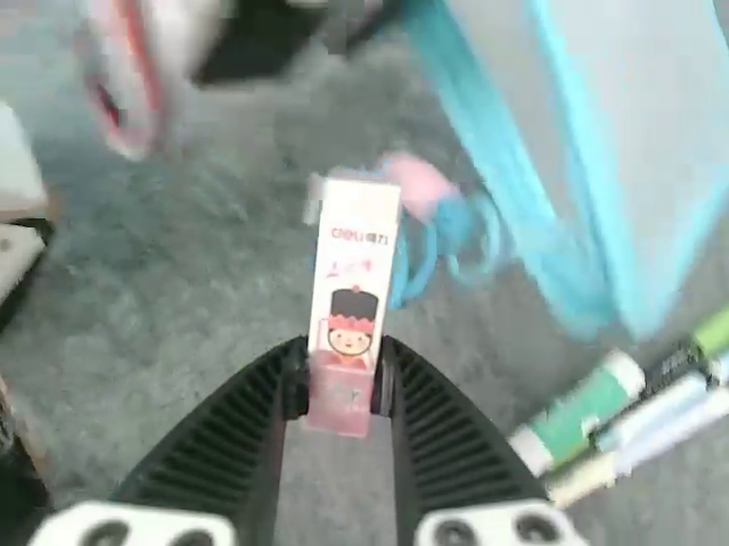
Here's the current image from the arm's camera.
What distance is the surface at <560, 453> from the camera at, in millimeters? 244 millimeters
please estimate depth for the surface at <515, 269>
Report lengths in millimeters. 255 millimeters
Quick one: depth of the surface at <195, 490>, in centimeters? 7.9 centimeters
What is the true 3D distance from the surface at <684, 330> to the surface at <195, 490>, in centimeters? 27.2 centimeters
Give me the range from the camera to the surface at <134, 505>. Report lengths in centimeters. 7.3 centimeters
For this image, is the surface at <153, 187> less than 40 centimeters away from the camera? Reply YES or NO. YES
